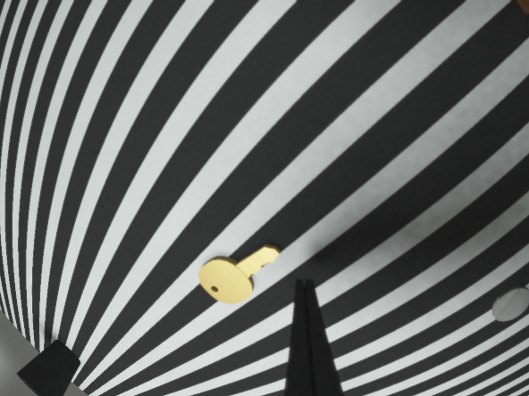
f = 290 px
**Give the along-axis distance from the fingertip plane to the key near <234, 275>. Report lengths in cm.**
1.4cm

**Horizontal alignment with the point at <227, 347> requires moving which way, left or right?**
Left

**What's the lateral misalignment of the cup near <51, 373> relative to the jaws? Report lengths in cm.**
Left 27.5cm

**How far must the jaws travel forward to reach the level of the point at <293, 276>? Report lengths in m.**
0.012m

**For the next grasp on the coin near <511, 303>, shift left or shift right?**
Right

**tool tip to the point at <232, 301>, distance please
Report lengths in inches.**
1.8in

